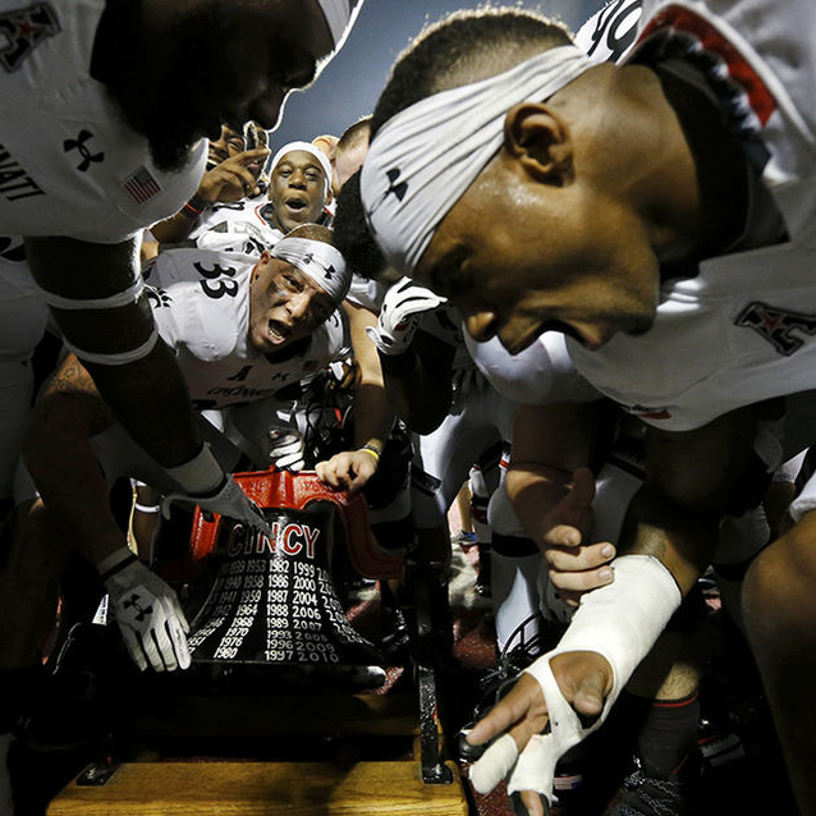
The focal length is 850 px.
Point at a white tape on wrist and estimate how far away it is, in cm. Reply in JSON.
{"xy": [623, 618], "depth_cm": 70.9}
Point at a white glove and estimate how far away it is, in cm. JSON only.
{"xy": [146, 613], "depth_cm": 103.9}
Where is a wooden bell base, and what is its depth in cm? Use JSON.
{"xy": [267, 779], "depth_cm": 98.6}
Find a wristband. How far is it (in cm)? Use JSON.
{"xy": [97, 302], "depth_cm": 96.7}
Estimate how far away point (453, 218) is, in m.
0.649
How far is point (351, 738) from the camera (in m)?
1.162
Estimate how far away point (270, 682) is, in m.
1.222
